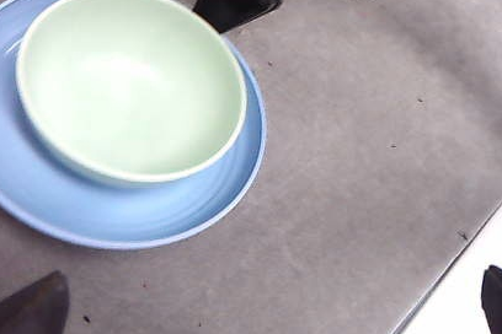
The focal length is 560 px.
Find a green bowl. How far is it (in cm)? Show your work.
Location: (133, 89)
Opposite edges: (17, 86), (244, 86)
Size in the image = 244 - 17 = 227 px
True size ~ 16.0 cm
Distance = focal length * true size / size in the image = 560 * 16.0 / 227 = 39.5 cm
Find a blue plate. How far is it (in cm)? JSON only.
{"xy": [78, 210], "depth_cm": 38.8}
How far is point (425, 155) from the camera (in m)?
0.544
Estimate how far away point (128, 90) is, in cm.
43.7
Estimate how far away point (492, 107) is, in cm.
61.7
